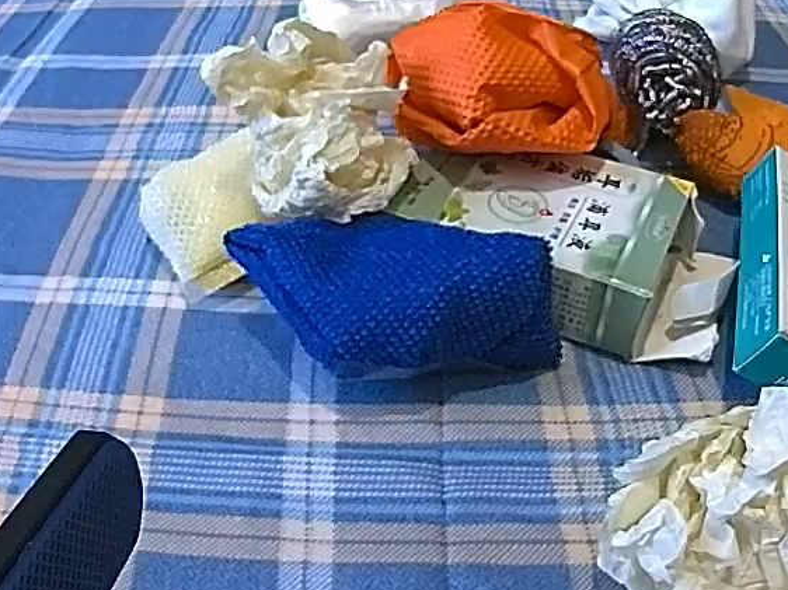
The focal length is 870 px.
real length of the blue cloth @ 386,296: 7 cm
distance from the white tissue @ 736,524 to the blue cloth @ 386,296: 10 cm
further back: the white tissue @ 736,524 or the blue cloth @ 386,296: The blue cloth
